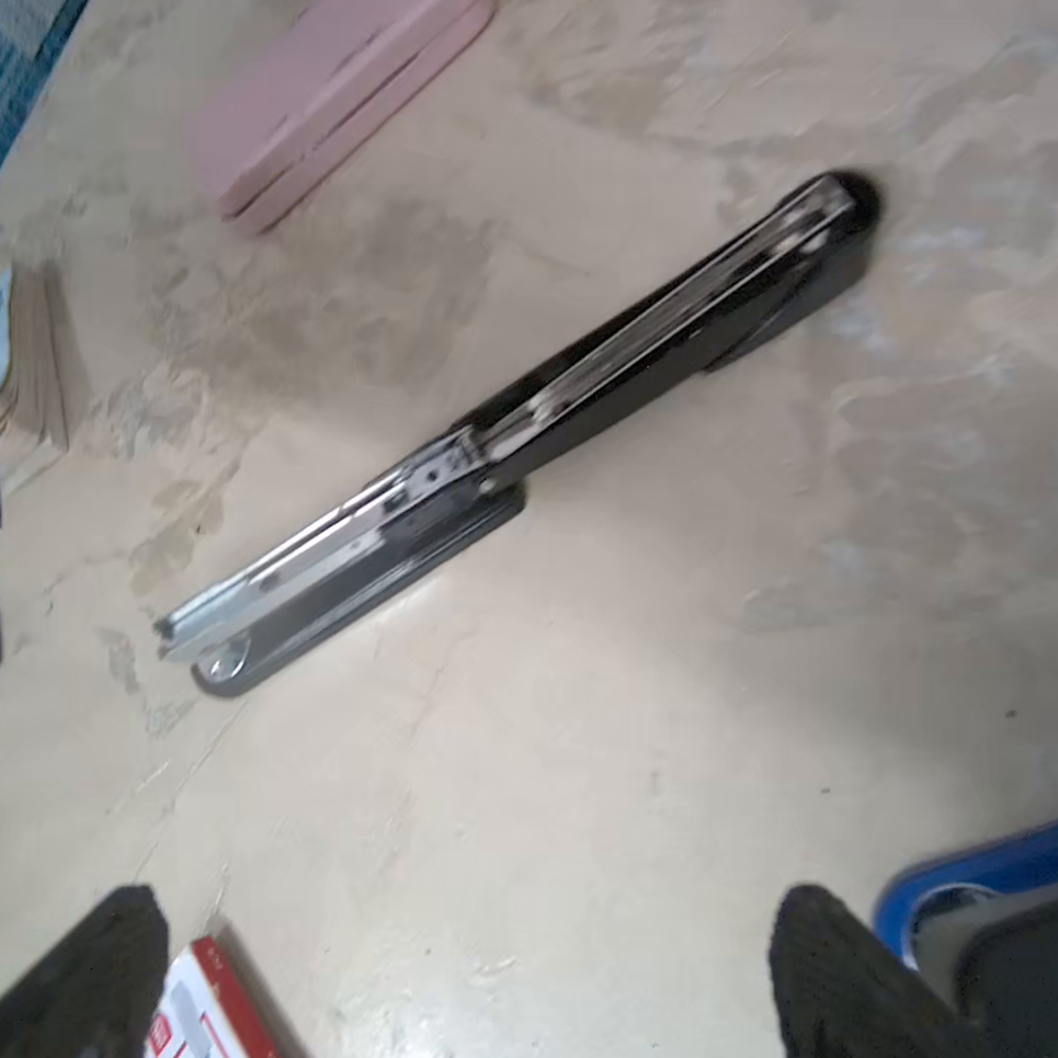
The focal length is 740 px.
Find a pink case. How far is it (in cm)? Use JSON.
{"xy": [373, 40], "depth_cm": 33.3}
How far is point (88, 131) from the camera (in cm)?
48.5
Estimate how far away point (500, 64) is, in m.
0.339
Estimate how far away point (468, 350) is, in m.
0.299
